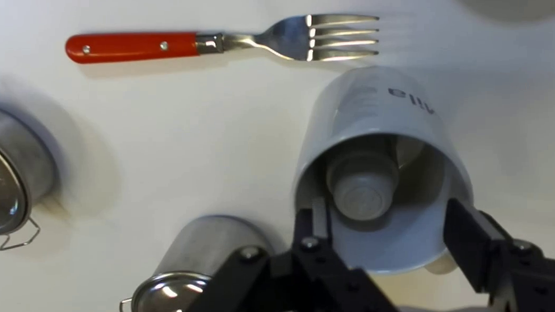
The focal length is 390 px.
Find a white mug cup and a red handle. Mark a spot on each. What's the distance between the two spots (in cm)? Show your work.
White mug cup: at (371, 103), depth: about 18.7 cm
Red handle: at (107, 47), depth: about 23.6 cm
Difference across the image: about 16.1 cm
Depth difference = 23.6 - 18.7 = 4.9 cm
Total distance = sqrt(difference across the image^2 + depth difference^2) = sqrt(16.1^2 + 4.9^2) = 16.8 cm
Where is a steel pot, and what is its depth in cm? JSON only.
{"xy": [18, 169], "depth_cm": 25.9}
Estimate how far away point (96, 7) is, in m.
0.236
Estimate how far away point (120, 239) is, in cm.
33.2
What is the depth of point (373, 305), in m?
0.090
